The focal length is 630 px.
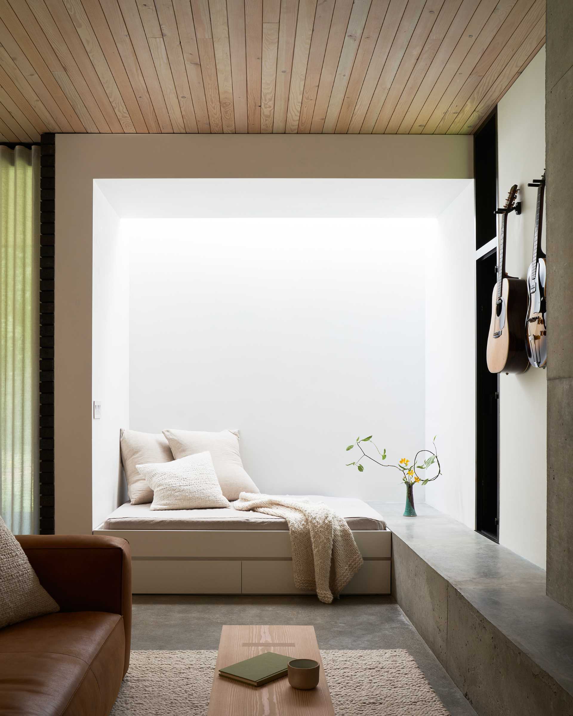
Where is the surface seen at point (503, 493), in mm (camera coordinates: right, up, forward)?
(1215, -758, 3508)

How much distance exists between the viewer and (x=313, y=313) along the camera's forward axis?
5109mm

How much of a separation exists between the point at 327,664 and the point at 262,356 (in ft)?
8.85

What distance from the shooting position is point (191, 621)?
3.39 meters

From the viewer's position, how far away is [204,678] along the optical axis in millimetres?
2631

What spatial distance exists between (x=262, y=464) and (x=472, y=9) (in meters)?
3.43

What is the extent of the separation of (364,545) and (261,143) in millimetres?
2635

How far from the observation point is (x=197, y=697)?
248 centimetres

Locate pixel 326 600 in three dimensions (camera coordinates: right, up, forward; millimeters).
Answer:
(235, -1433, 3689)

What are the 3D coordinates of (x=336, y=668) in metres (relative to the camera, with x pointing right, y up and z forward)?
(0.22, -1.36, 2.74)

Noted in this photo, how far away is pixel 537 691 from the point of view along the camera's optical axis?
6.12ft

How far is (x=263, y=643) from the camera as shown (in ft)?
7.14

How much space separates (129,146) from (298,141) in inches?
42.6

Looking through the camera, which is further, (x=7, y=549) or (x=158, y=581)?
(x=158, y=581)

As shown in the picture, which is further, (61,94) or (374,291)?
(374,291)

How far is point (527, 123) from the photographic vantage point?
3.21 meters

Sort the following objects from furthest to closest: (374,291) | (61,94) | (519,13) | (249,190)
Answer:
(374,291)
(249,190)
(61,94)
(519,13)

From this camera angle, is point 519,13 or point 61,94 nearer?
point 519,13

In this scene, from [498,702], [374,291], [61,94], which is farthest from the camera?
[374,291]

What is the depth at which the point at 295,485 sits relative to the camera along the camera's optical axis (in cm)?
500

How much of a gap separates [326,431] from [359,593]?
56.9 inches

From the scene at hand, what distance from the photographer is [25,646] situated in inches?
77.1

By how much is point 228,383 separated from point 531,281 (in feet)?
8.77
